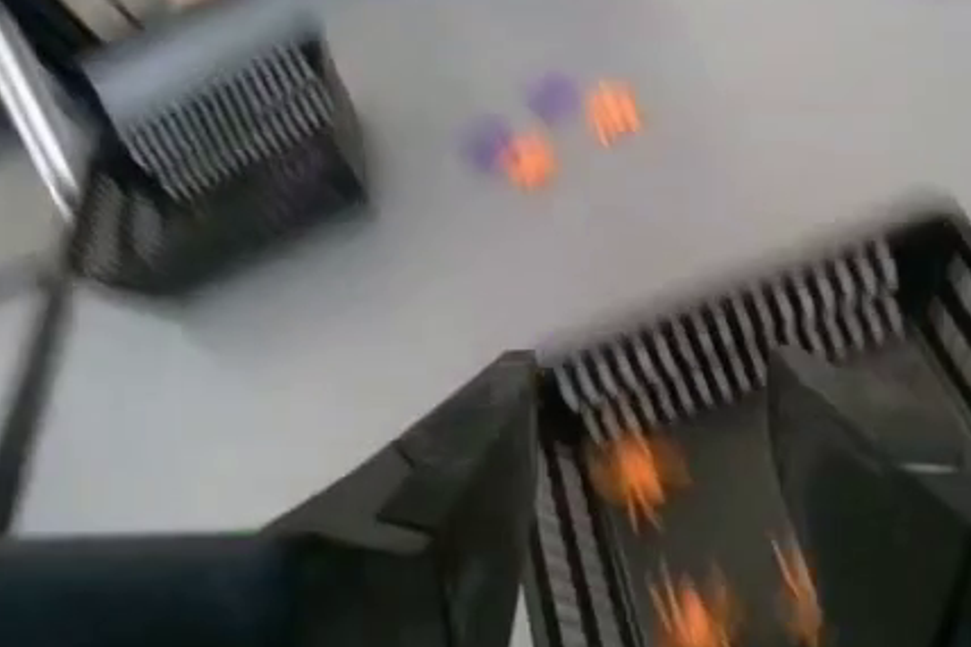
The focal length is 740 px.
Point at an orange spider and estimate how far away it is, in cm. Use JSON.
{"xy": [699, 618], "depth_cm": 21.1}
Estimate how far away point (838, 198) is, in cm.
27.3
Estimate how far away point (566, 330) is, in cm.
28.6
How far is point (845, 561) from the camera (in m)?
0.082
